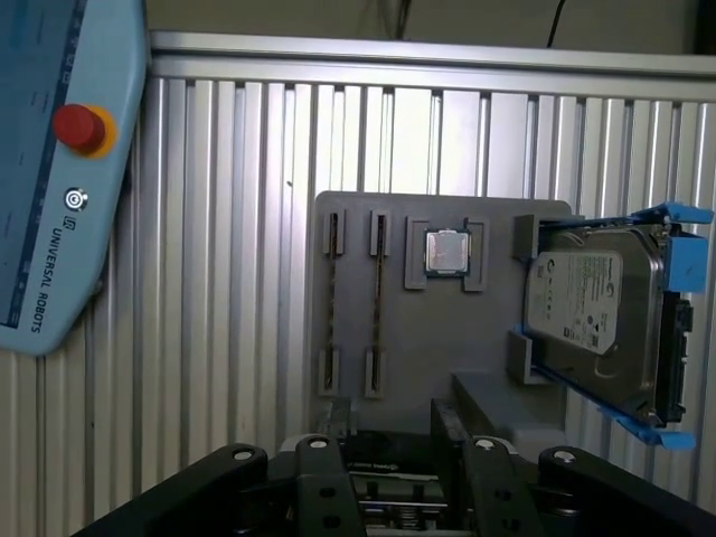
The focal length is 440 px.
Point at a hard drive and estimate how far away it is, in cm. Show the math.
Pixel: (608, 324)
Endpoints: (599, 400), (620, 220)
Span in pixels = √((620 − 599)² + (400 − 220)²) = 181 px
Physical span ≈ 10.3 cm
Depth = focal length × physical span ÷ span in pixels = 440 × 10.3 ÷ 181 = 25.0 cm
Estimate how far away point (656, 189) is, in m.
0.36
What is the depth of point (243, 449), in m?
0.11
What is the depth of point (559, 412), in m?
0.37
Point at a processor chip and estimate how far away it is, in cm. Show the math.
Pixel: (445, 245)
Endpoints: (447, 229), (447, 275)
Span in pixels = 275 − 229 = 46 px
Physical span ≈ 3.6 cm
Depth = focal length × physical span ÷ span in pixels = 440 × 3.6 ÷ 46 = 34.4 cm
